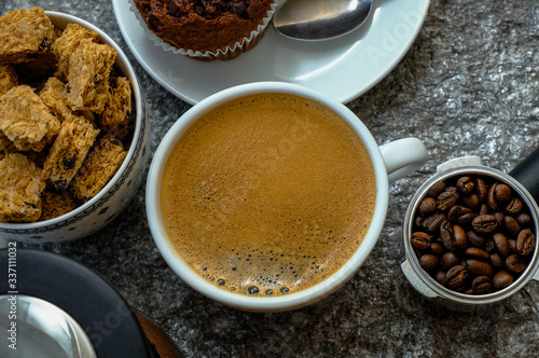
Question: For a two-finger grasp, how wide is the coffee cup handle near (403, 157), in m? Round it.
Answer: 0.02 metres

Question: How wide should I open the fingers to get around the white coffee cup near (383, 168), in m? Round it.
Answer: 0.10 metres

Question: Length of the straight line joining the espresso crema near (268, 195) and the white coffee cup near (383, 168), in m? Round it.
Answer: 0.05 metres

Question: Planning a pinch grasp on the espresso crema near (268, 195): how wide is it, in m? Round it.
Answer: 0.09 metres

